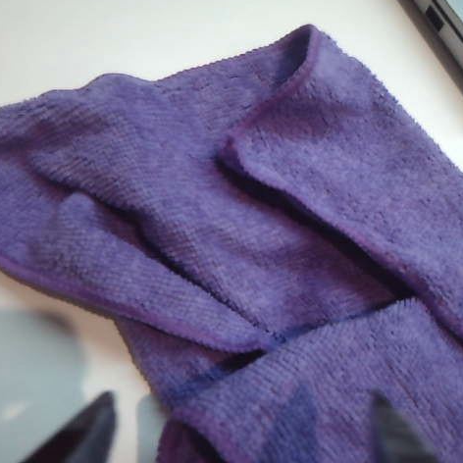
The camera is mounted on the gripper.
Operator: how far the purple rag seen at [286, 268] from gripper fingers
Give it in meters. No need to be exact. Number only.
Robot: 0.08
